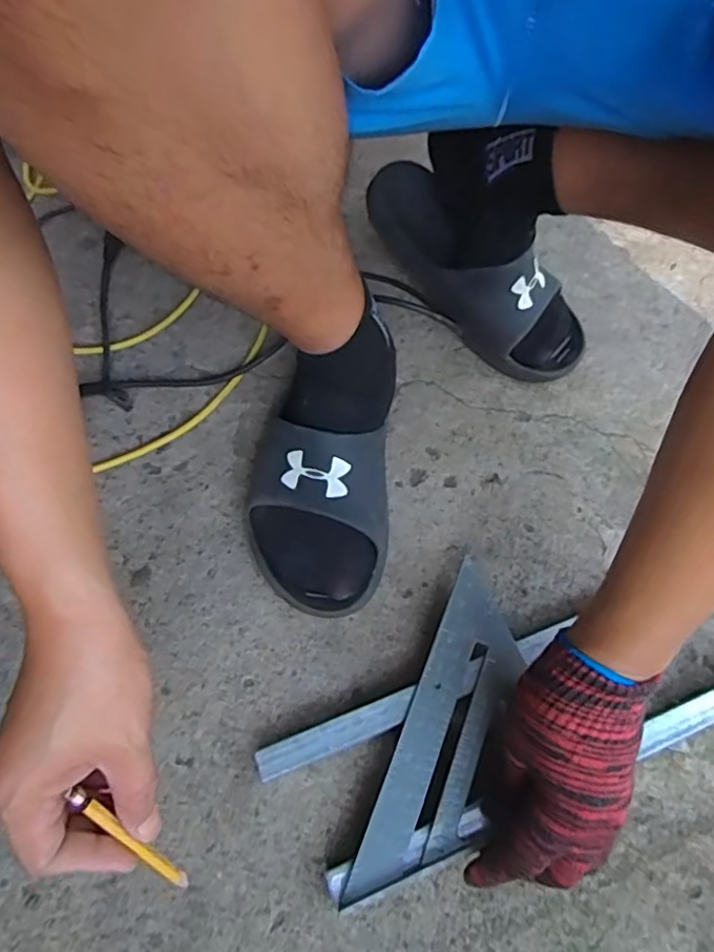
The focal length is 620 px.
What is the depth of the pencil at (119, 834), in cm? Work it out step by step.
Edge pixels: (69, 792), (183, 889)
Real size parallel to the image plane ≈ 7.9 cm
Size in pixels = sqrt((183 - 69)^2 + (889 - 792)^2) = 150 px
Depth = focal length * real size / size in pixels = 620 * 7.9 / 150 = 32.7 cm
